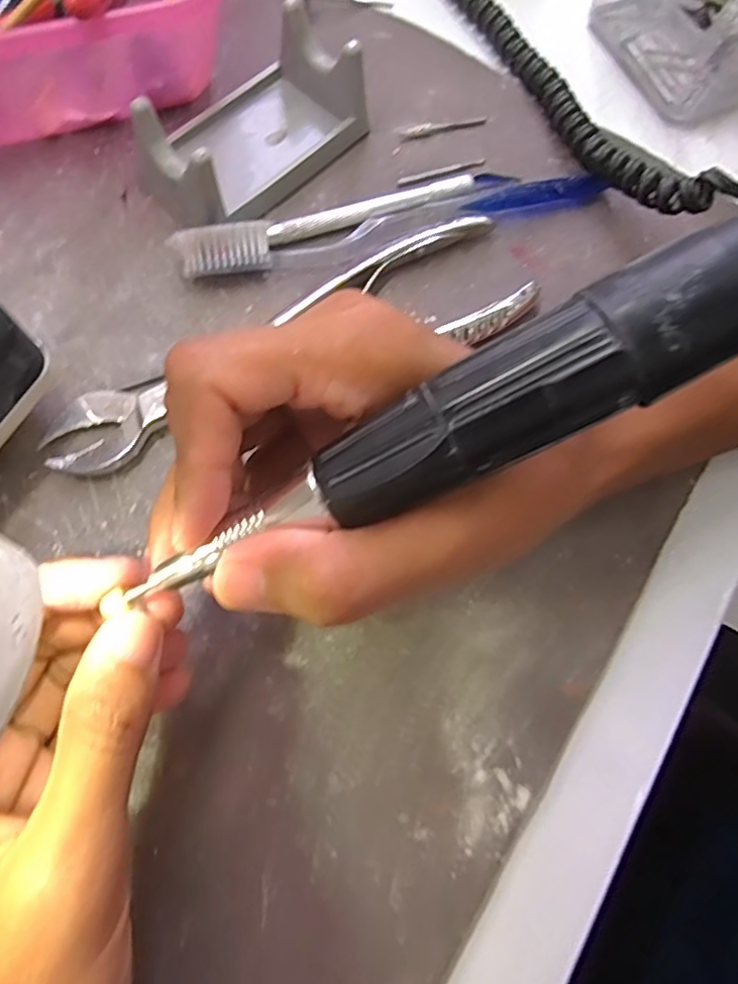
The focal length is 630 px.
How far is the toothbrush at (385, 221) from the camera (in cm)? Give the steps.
Edges: (178, 262), (597, 178)
Real size across the line of sight: about 18.0 cm
Apparent size = sqrt((597 - 178)^2 + (262 - 178)^2) = 427 px
Distance = focal length * real size / apparent size = 630 * 18.0 / 427 = 26.6 cm
